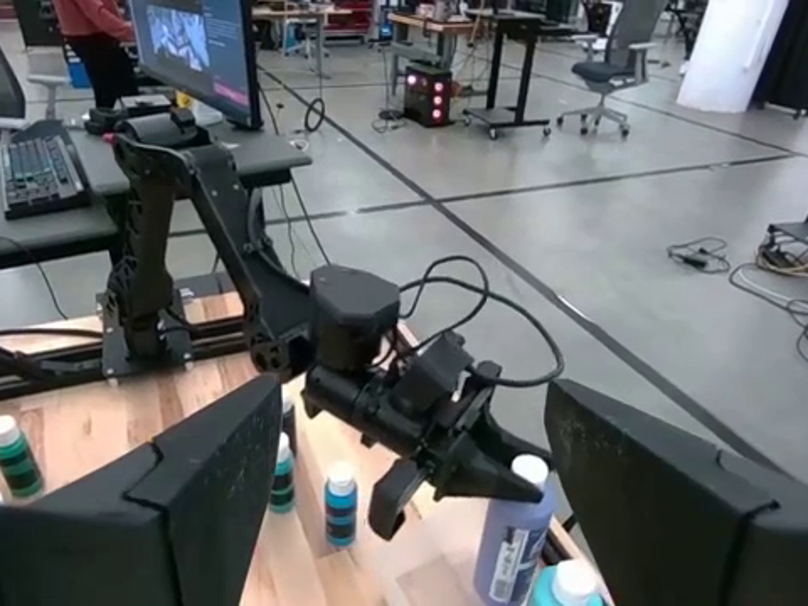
To be horizontally centred in the photo, the white cap at x=576, y=578 would need to move left.
From the camera's view, the hand is located, with respect to the tall purplish bottle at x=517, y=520, on the left.
